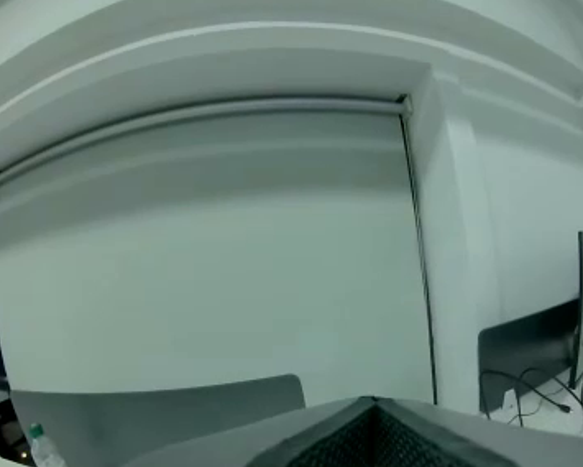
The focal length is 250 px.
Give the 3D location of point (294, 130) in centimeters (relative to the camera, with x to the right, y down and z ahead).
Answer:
(0.0, -33.3, 81.5)

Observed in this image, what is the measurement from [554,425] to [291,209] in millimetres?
919

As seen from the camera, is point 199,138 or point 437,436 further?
point 199,138

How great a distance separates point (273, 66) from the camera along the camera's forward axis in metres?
0.699

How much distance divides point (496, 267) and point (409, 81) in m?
0.662

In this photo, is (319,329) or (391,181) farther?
(391,181)

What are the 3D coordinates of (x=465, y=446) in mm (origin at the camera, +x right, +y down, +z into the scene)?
(46, 62, 43)

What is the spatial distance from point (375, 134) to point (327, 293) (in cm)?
56.1

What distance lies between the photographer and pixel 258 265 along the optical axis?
28.98 inches

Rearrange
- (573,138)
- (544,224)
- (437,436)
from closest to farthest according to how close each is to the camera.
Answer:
1. (437,436)
2. (544,224)
3. (573,138)

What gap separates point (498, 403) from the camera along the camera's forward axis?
0.379 meters

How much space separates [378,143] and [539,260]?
26.66 inches

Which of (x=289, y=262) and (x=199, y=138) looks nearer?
(x=289, y=262)

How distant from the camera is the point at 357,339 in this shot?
2.244 feet

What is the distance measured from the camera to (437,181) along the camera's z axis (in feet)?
2.109

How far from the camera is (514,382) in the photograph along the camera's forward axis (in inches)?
15.19

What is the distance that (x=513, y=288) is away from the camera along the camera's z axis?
51.3 centimetres

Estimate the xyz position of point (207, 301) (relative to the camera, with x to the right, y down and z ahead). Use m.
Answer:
(-0.248, 0.189, 0.723)

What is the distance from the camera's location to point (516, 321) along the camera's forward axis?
0.418m

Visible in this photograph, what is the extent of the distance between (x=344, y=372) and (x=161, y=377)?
0.563 meters

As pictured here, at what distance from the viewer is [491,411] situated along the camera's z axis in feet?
1.236

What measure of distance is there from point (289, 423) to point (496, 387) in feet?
2.150

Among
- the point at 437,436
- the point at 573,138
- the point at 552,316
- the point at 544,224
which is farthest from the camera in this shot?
the point at 573,138
